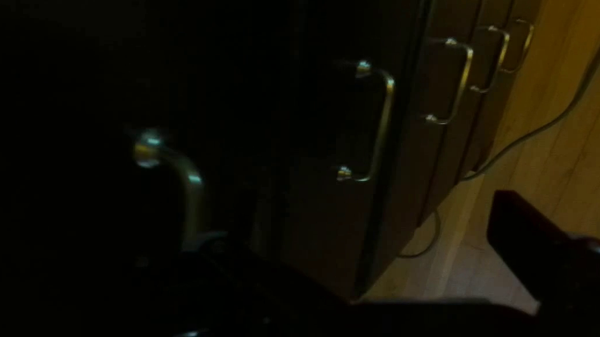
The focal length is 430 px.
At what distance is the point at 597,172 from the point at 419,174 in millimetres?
689

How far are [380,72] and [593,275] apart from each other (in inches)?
10.66

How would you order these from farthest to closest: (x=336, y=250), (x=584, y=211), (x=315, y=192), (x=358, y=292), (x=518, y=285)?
(x=518, y=285) → (x=584, y=211) → (x=358, y=292) → (x=336, y=250) → (x=315, y=192)

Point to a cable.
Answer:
(580, 91)

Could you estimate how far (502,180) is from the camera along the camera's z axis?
3.903 feet

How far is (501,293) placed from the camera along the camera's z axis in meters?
1.30

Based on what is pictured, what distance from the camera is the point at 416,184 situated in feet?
2.08

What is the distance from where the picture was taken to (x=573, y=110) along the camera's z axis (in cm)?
103.6

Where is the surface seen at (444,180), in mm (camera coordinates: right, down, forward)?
(268, 23, 797)

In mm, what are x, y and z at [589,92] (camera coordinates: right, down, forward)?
(675, -177, 1004)

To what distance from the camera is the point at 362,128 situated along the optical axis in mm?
400

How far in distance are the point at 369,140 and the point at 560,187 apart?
36.05 inches

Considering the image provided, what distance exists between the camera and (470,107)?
0.75 m

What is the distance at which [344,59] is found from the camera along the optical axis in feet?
1.09

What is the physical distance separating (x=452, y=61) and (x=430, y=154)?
15.0 centimetres

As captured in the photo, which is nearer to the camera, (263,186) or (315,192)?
(263,186)

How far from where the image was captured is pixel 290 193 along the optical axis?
33.8 cm

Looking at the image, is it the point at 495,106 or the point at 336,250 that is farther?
the point at 495,106
